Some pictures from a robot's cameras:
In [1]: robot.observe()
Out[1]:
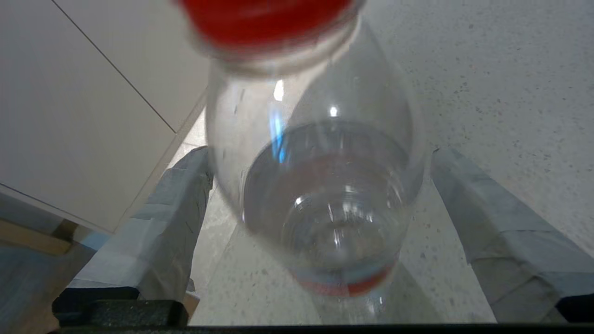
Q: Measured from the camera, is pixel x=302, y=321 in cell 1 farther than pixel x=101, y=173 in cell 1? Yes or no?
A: No.
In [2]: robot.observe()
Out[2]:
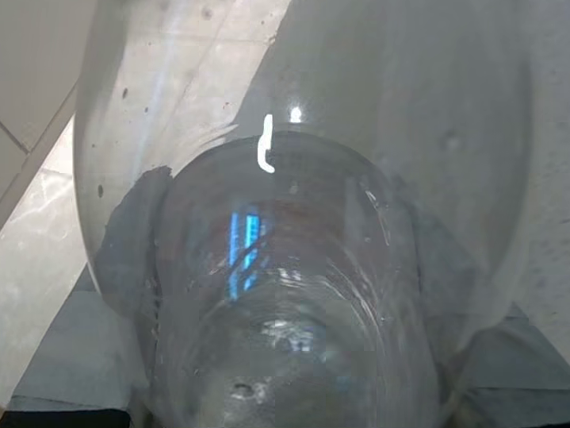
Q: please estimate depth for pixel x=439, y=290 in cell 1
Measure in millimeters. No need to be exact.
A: 205 millimetres.
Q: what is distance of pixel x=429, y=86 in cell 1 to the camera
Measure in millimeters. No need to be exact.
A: 290 millimetres.
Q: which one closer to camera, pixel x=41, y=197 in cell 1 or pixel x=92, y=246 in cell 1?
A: Pixel x=41, y=197 in cell 1.
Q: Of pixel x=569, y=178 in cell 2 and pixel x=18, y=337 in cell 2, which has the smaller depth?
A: Pixel x=569, y=178 in cell 2.
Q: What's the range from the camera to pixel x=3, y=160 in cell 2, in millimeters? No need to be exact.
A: 1455 millimetres.
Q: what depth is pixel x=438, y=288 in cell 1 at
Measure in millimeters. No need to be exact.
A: 206 millimetres.
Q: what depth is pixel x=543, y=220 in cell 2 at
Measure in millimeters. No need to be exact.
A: 243 millimetres.
